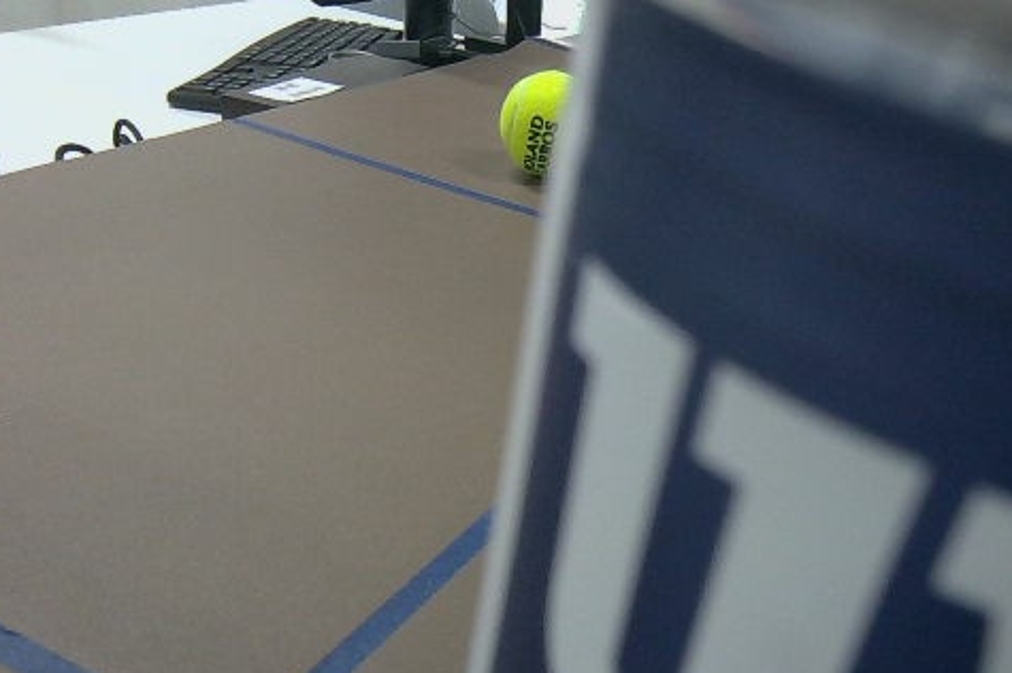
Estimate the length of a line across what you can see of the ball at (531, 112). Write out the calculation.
Actual size ≈ 6.2 cm
Opposite edges: (517, 164), (543, 71)
Size in pixels = √((543 − 517)² + (164 − 71)²) = 97 px
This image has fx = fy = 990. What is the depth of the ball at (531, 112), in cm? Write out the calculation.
Distance from the camera = focal length × actual size / size in pixels = 990 × 6.2 / 97 = 63.3 cm
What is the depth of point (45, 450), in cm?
35.3
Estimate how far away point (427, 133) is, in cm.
71.7
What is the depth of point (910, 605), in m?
0.10
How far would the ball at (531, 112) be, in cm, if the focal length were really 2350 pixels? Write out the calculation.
Distance from the camera = focal length × actual size / size in pixels = 2350 × 6.2 / 97 = 150.2 cm
